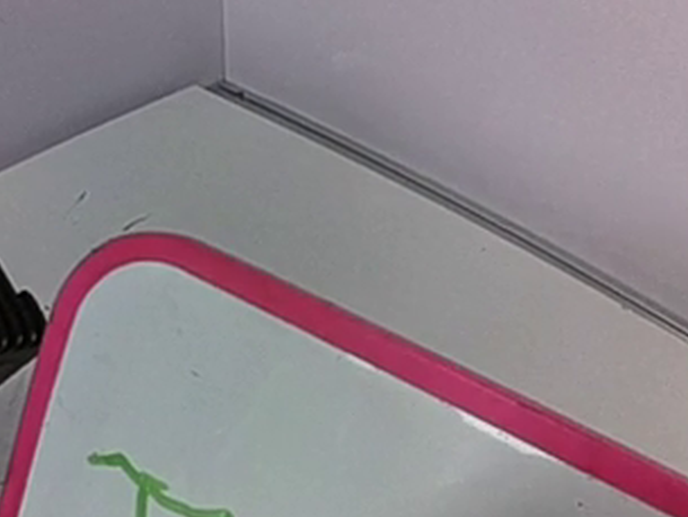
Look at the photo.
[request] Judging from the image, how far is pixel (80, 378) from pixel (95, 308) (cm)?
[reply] 1.5 cm
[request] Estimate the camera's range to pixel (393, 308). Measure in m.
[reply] 0.522 m
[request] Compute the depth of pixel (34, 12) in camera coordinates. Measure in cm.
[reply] 62.5 cm
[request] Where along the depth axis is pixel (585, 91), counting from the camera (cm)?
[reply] 54.4 cm
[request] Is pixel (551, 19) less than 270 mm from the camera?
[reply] No
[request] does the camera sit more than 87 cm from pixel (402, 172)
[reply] No
